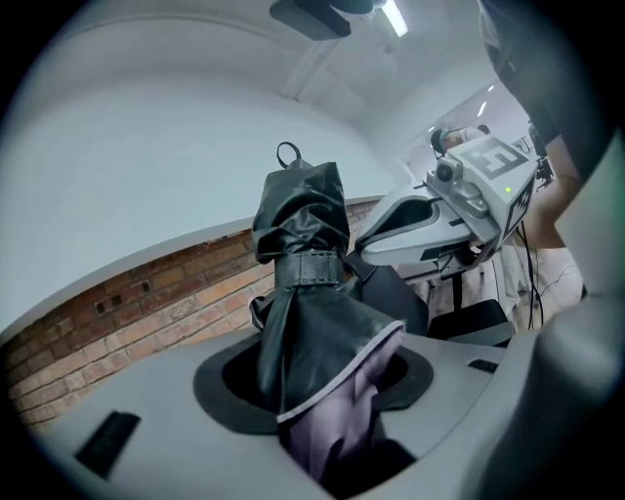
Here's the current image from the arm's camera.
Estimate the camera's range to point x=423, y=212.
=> Approximately 136 millimeters.
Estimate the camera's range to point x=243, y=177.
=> Approximately 451 millimeters.
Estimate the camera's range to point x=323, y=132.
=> Approximately 979 millimeters.
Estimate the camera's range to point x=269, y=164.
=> Approximately 539 millimeters.
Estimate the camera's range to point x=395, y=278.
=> Approximately 800 millimeters.
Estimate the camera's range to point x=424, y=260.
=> Approximately 117 millimeters.
